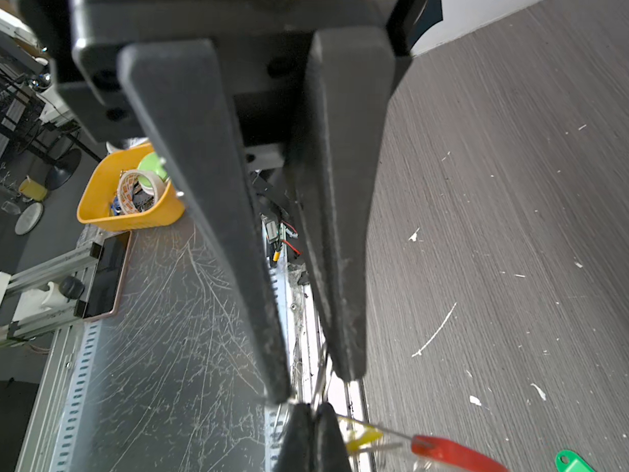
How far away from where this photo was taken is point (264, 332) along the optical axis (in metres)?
0.08

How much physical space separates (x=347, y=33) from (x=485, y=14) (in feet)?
2.35

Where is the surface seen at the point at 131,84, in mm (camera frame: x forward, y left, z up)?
(66, 36, 28)

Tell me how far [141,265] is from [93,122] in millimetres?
614

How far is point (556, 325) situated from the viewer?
14.26 inches

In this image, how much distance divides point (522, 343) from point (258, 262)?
38.5cm

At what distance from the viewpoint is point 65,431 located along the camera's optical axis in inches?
21.64

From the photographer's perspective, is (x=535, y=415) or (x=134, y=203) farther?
(x=134, y=203)

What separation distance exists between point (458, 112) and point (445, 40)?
0.767 ft

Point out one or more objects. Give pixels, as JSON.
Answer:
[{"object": "yellow tag", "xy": [358, 436]}]

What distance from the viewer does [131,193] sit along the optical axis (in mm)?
663

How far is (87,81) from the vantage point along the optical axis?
0.07 metres

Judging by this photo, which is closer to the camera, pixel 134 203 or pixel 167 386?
pixel 167 386

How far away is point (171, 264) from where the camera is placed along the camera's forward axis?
61.3cm

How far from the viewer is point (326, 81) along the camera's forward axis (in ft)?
0.25

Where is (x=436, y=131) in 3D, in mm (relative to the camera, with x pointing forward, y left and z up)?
(518, -184, 149)

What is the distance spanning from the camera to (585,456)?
31.5cm

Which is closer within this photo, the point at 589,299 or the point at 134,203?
the point at 589,299
